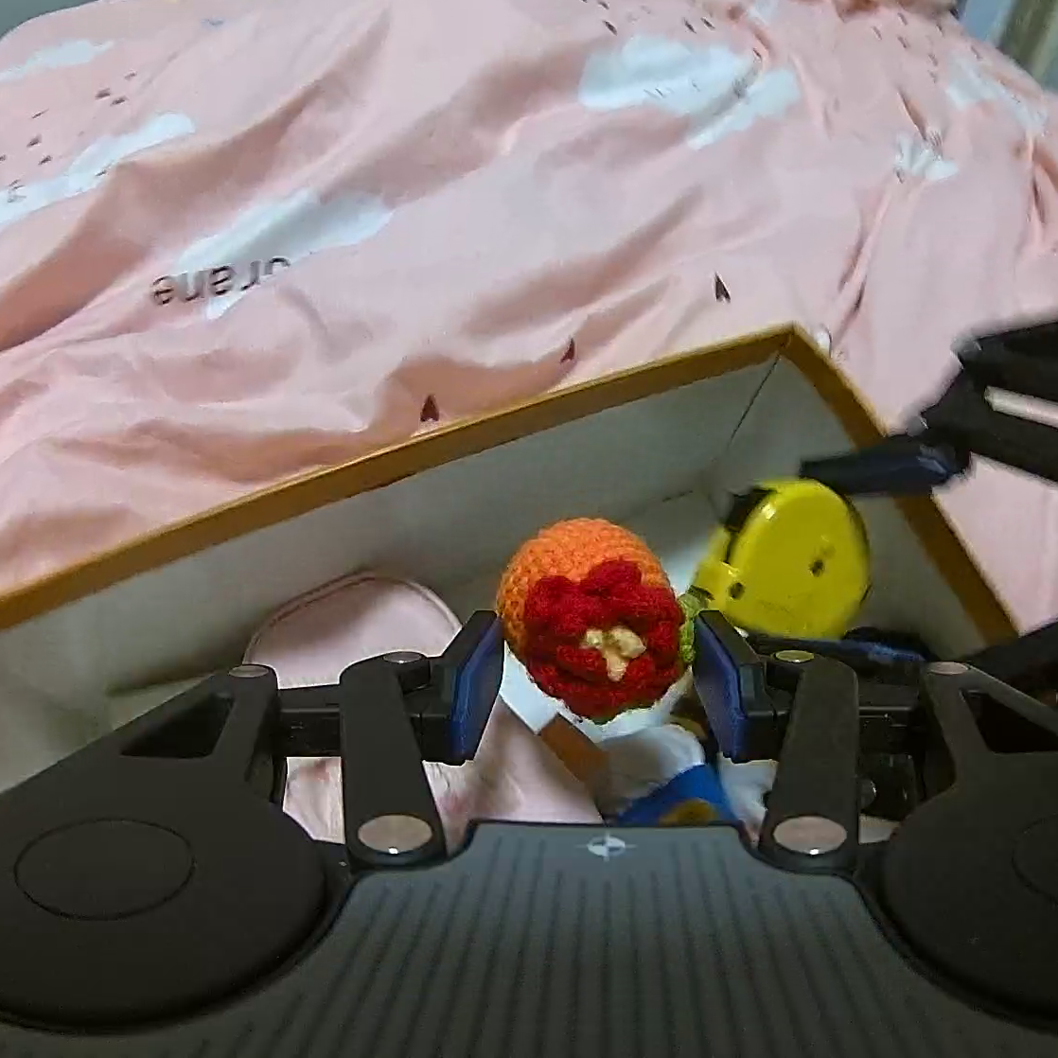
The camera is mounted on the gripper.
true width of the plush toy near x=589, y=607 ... 3 cm
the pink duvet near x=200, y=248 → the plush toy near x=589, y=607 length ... 35 cm
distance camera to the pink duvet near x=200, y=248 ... 34 cm
